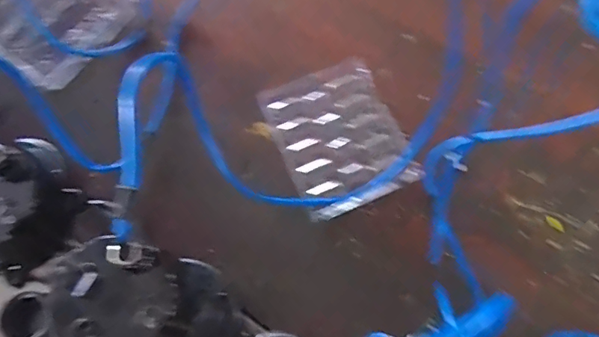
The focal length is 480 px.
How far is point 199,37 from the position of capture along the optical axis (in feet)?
2.076

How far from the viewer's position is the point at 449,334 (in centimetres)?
24.9

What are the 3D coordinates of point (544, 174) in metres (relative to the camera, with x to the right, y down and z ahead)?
(0.306, 0.007, 0.605)

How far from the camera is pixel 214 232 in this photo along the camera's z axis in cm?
55.1

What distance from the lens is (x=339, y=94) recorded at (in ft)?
2.018

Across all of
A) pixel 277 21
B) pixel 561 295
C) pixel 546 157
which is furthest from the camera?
pixel 277 21

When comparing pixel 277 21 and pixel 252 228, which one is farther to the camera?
pixel 277 21

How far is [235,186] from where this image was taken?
21.37 inches

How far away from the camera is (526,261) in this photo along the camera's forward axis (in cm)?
56.5

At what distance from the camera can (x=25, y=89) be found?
0.478 m

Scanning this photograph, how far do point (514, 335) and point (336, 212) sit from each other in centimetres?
24.1

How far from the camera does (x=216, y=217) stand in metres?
0.549

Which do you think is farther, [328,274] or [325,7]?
[325,7]

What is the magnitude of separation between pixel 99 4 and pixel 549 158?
2.116ft

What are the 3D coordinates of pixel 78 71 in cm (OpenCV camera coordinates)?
(-29.3, -12.9, 63.9)

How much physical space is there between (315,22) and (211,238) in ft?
1.163

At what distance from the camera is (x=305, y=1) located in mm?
679

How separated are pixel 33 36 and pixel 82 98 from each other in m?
0.122

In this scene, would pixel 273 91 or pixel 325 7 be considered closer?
pixel 273 91

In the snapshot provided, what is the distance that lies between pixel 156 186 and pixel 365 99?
0.934 feet

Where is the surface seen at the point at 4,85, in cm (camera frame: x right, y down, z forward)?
(-38.5, -10.9, 63.2)

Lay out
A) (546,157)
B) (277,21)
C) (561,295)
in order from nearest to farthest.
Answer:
1. (561,295)
2. (546,157)
3. (277,21)

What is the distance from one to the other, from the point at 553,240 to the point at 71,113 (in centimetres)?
63.2
